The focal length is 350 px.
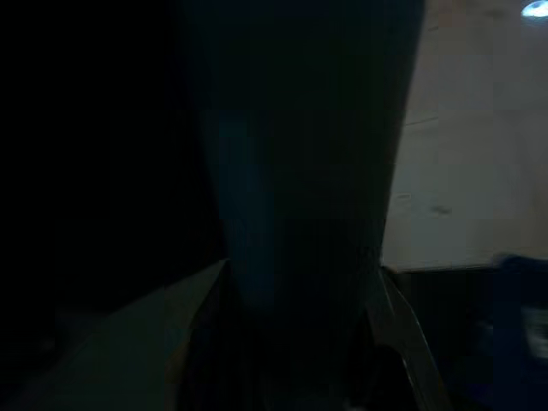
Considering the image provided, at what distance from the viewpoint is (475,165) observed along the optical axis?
83.4 cm

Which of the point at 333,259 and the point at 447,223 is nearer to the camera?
the point at 333,259

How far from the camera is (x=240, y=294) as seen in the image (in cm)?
6.9

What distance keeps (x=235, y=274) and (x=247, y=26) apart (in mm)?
43

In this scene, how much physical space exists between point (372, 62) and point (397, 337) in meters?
0.05

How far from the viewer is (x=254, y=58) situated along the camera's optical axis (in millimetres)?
53

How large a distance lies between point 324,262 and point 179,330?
0.03 metres

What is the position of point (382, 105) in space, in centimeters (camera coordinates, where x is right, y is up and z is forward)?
(1.7, 1.6, 5.7)

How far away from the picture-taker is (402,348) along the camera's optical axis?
2.53 inches

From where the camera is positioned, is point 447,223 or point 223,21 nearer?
point 223,21

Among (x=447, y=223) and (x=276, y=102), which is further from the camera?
(x=447, y=223)

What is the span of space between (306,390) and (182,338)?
1.22 inches

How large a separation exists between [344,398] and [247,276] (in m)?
0.04

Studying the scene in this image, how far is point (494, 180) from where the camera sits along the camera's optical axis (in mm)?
804

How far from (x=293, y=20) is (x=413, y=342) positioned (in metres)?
0.06

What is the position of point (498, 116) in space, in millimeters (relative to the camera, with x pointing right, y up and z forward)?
(545, 212, 848)

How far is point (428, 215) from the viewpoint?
842mm

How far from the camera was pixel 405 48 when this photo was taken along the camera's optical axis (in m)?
0.05

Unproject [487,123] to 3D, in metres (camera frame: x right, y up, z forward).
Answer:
(0.522, 0.197, 0.855)

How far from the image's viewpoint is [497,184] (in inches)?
31.45

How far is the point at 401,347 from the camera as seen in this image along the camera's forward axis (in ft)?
0.21
